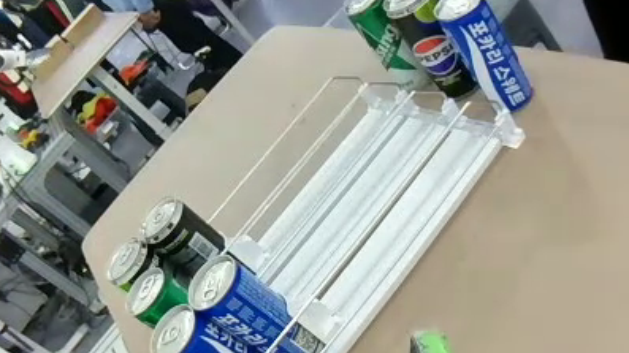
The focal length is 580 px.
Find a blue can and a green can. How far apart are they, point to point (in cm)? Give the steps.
Blue can: at (468, 18), depth ≈ 50.0 cm
Green can: at (154, 293), depth ≈ 50.8 cm
Gap across the image ≈ 38.5 cm
Depth gap = 50.8 − 50.0 = 0.8 cm
Distance = √(gap across the image² + depth gap²) = √(38.5² + 0.8²) = 38.5 cm
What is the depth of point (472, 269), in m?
0.48
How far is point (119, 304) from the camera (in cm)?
83.0
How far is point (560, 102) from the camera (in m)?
0.53
